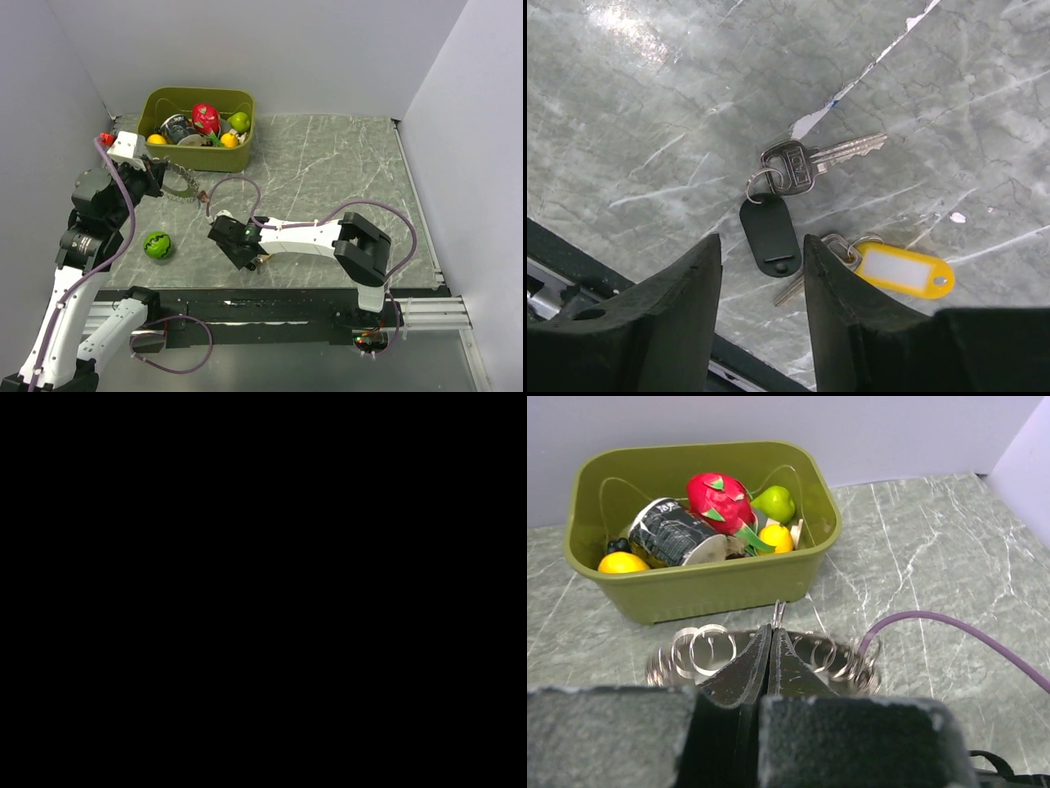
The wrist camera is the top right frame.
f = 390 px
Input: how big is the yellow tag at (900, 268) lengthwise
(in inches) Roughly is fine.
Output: 2 inches or so.
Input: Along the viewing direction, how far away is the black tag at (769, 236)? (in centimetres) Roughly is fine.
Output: 18 centimetres.
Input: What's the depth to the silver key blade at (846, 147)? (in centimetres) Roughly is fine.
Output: Maybe 16 centimetres.
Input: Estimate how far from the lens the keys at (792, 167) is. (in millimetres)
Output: Somewhere near 167 millimetres.
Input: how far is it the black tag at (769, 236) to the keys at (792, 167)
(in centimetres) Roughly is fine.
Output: Somewhere around 3 centimetres.
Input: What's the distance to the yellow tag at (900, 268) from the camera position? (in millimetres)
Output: I'd estimate 184 millimetres.
